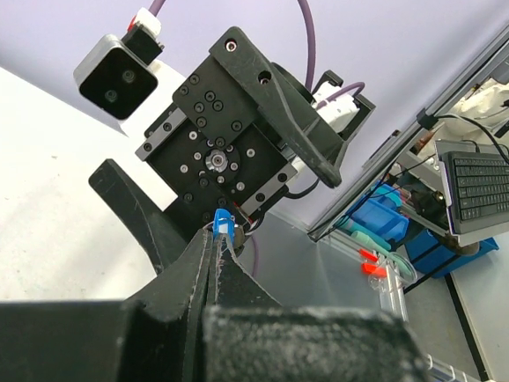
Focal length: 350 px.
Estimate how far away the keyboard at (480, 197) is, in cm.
66.3
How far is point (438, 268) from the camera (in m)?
2.040
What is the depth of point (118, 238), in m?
0.660
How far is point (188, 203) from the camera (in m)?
0.237
